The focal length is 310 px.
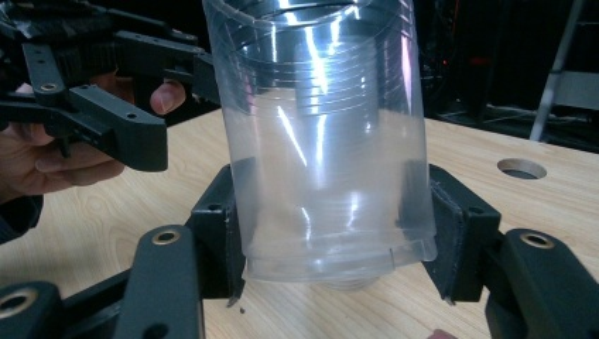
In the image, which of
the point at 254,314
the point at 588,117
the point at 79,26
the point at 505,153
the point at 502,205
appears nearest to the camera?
the point at 79,26

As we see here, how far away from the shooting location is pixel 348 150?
0.067 meters

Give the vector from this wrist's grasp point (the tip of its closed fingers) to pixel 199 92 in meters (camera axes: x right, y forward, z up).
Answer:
(-0.067, 0.069, 0.054)

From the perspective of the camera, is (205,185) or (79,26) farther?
(205,185)

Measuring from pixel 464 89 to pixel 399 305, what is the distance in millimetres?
1989

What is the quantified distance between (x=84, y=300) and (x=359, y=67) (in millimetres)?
75

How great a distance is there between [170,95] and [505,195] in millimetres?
338

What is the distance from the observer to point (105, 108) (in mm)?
108

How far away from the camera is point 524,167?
1.246ft

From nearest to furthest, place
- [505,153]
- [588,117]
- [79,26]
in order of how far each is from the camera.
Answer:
[79,26] → [505,153] → [588,117]

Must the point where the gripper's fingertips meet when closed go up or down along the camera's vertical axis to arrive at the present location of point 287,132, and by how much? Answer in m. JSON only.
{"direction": "up", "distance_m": 0.017}

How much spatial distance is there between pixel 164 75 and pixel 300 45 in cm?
13.7

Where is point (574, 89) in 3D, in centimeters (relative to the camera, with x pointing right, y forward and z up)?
(118.4, 130.7, 34.6)

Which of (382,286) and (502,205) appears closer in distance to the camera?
(382,286)

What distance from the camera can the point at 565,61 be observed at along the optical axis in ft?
4.217

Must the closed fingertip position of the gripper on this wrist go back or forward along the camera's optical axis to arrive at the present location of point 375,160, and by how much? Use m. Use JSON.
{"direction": "back", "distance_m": 0.044}

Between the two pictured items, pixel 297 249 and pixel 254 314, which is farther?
pixel 254 314

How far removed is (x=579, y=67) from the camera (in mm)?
1318

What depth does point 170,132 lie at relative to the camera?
0.584 meters

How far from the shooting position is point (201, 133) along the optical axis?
0.567m

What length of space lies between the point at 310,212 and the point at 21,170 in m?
0.209

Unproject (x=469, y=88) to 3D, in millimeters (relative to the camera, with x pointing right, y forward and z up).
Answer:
(997, 1773, 478)

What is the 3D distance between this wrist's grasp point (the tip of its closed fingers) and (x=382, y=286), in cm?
16.9

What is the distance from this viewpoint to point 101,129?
111mm

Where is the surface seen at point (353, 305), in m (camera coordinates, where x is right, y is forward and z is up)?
(0.042, 0.233, -0.104)

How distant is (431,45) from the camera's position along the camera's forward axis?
71.68 inches

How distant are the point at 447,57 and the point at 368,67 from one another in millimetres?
2101
